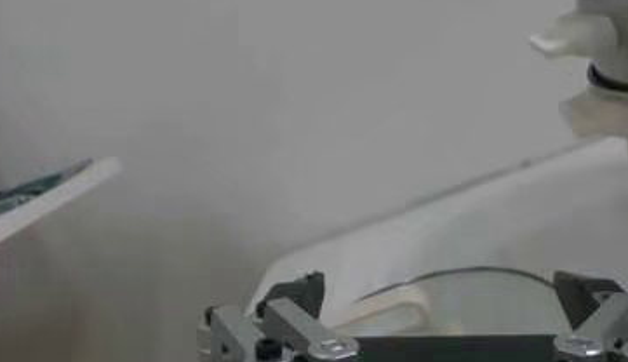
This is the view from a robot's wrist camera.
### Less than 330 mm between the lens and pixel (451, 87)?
No.

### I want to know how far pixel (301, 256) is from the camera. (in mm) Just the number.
754

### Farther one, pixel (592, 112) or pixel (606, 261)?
pixel (606, 261)

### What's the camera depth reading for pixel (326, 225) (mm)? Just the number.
780

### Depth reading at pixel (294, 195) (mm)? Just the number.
774

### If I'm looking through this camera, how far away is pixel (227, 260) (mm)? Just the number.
822

